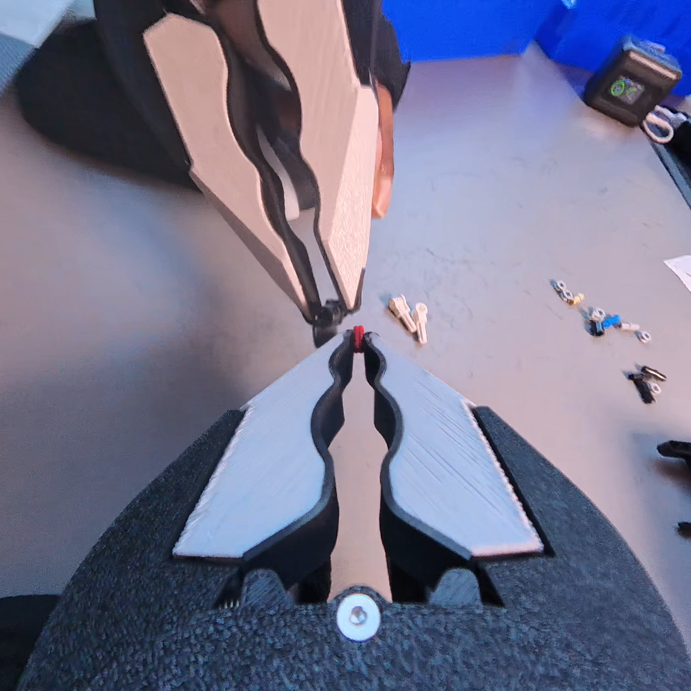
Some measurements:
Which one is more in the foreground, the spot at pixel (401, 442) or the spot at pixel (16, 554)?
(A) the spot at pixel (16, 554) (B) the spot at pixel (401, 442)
(B)
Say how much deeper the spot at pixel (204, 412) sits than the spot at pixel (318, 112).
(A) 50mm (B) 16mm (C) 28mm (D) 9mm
(A)
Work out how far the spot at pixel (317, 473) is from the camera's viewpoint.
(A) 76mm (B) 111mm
(A)
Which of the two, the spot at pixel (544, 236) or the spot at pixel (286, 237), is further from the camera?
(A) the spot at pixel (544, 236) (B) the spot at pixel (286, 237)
(A)
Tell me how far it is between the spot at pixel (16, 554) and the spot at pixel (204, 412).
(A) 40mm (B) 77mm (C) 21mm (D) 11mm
(B)
